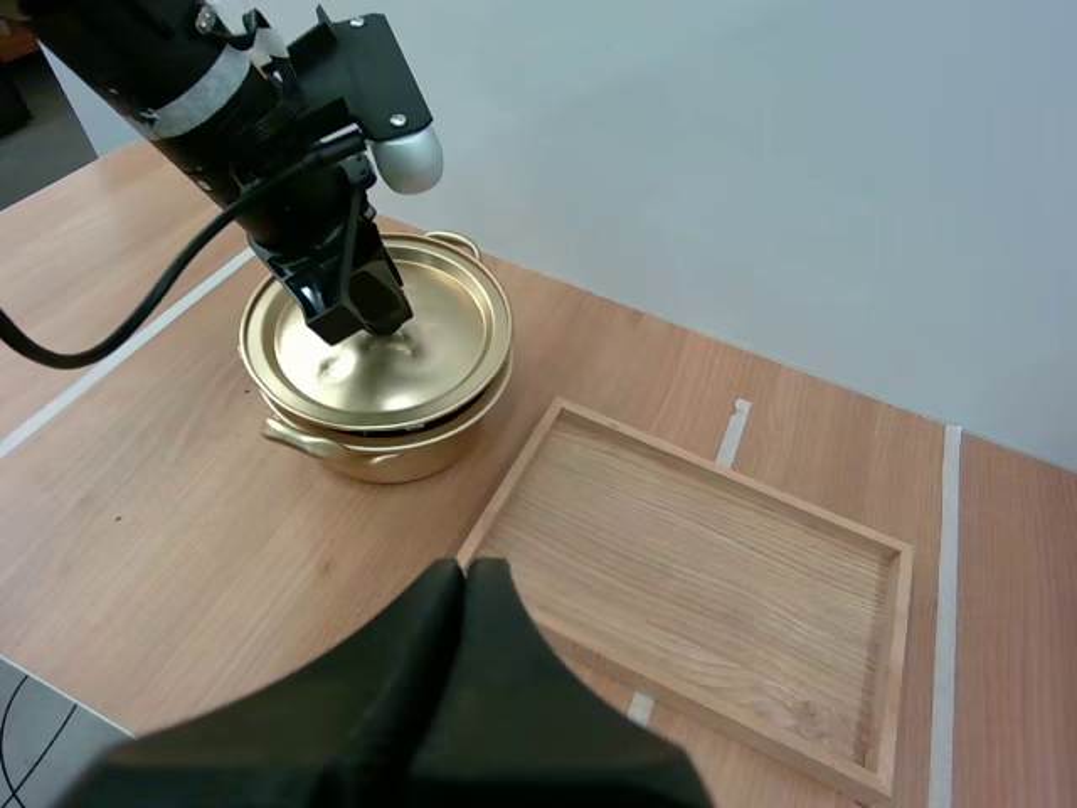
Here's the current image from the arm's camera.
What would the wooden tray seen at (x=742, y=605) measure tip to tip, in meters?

about 0.258 m

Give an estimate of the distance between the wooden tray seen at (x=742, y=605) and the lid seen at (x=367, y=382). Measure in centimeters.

about 27.0 cm

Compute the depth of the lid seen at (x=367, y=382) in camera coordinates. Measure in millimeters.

about 403 mm

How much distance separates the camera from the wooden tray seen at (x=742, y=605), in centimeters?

about 40.3 cm

